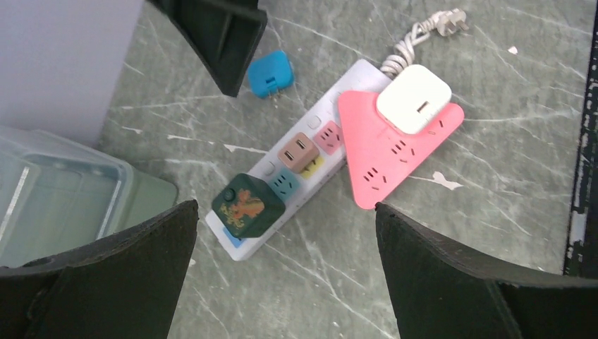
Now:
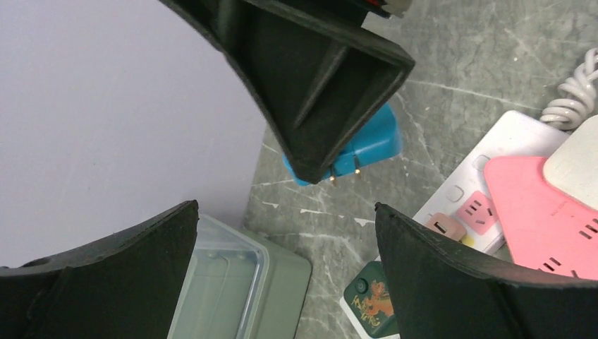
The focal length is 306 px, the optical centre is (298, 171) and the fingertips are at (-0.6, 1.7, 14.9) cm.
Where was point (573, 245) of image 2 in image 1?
[386, 158]
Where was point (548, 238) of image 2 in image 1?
[373, 153]
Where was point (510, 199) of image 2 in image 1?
[352, 125]
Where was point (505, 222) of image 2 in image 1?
[347, 142]
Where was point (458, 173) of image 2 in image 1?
[318, 106]
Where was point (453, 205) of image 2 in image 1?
[311, 131]
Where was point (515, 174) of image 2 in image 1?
[358, 105]
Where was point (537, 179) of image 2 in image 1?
[372, 109]
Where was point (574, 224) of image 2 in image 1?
[389, 143]
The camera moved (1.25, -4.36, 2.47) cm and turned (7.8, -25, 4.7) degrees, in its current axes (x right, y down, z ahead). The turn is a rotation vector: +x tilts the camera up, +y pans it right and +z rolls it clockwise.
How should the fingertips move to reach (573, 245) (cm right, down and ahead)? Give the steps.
Same point in image 1: (386, 158)
Lens distortion: small
Corrected for the turn = (386, 158) rotated by (-7.8, 25, -4.7) degrees = (565, 187)
Shift in y = 187 - 245 = -58 px
Pixels from centre = 187 - 171 = 16 px
Depth = (focal length × move down - pixels from centre × move ahead) / shift = (306 × (-4.36) - 16 × 2.47) / (-58) = (-1334.16 - 39.52) / (-58) = -1373.68 / (-58) = 23.7 cm
Right of the camera ≈ 21.7 cm
Down from the camera ≈ 5.8 cm
Offset = (right, down, depth) - fingertips = (21.7, 5.8, 23.7) - (-0.6, 1.7, 14.9) = (22.3, 4.1, 8.8) cm
Is that point where the fingertips would close? no
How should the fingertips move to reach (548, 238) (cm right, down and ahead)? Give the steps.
Same point in image 1: (373, 153)
Lens distortion: small
Corrected for the turn = (373, 153) rotated by (-7.8, 25, -4.7) degrees = (543, 182)
Shift in y = 182 - 238 = -56 px
Pixels from centre = 182 - 171 = 11 px
Depth = (focal length × move down - pixels from centre × move ahead) / shift = (306 × (-4.36) - 11 × 2.47) / (-56) = (-1334.16 - 27.17) / (-56) = -1361.33 / (-56) = 24.3 cm
Right of the camera ≈ 20.3 cm
Down from the camera ≈ 5.4 cm
Offset = (right, down, depth) - fingertips = (20.3, 5.4, 24.3) - (-0.6, 1.7, 14.9) = (20.9, 3.7, 9.4) cm
Is that point where the fingertips would close? no
